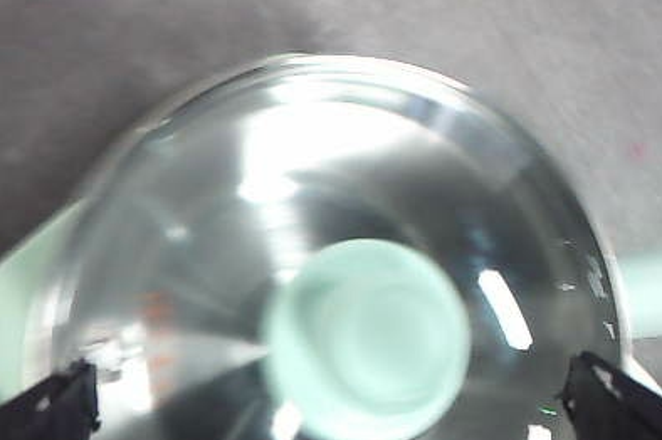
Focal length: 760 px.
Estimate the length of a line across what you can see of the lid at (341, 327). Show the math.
True span ≈ 15.2 cm
Edge pixels: (39, 326), (615, 329)
Span in the image = √((615 − 39)² + (329 − 326)²) = 576 px
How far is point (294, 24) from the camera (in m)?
0.370
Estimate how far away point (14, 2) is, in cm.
34.5
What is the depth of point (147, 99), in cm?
34.8
